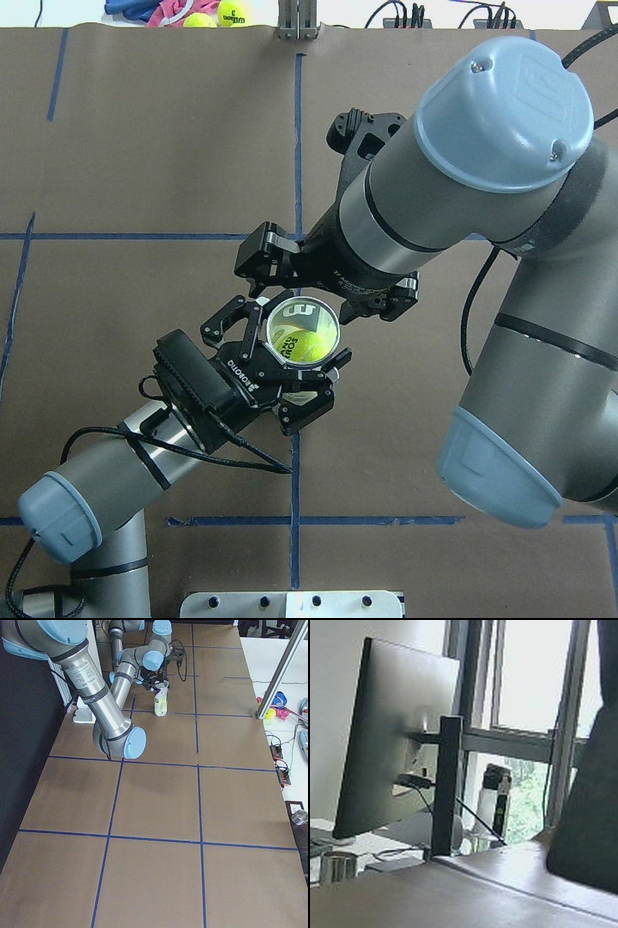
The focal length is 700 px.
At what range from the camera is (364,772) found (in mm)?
1105

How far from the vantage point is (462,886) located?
1020 millimetres

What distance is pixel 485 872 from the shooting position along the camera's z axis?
3.670 feet

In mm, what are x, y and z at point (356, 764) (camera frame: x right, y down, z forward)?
(-165, -15, 1068)

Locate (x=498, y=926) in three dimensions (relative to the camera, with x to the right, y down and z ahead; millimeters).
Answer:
(44, 190, 873)

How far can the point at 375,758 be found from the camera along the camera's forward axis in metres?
1.13

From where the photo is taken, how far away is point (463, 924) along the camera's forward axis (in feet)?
2.81

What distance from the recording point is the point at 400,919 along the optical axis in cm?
84.6

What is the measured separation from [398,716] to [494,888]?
35.4 cm

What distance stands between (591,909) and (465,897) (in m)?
0.18

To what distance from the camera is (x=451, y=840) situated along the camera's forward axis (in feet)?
4.32

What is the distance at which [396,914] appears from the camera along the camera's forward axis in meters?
0.87

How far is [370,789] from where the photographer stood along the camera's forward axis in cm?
114.0

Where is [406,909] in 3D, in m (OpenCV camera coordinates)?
(-0.074, 0.174, 0.888)
